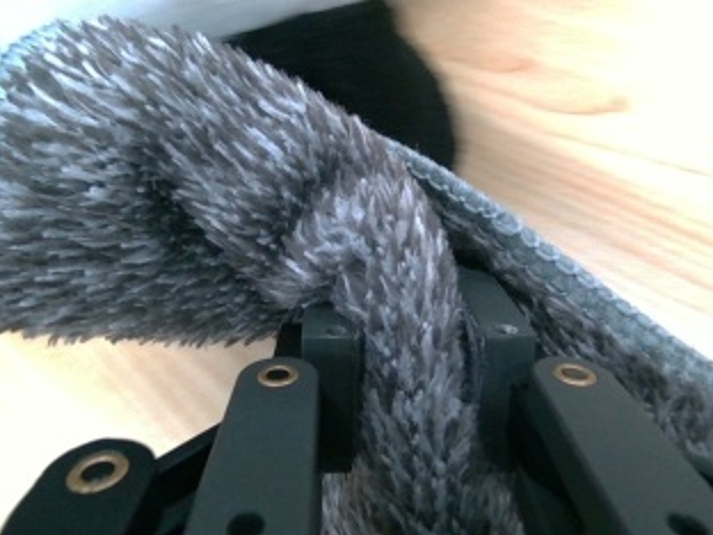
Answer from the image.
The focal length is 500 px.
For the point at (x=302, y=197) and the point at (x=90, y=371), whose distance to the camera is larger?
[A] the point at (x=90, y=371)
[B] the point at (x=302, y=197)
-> [A]
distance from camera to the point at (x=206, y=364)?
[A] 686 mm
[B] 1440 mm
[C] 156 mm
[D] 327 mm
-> [C]
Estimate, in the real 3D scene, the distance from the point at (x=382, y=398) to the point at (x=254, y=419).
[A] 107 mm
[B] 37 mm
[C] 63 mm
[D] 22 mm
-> [D]
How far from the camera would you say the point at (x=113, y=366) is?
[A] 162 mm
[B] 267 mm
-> [A]
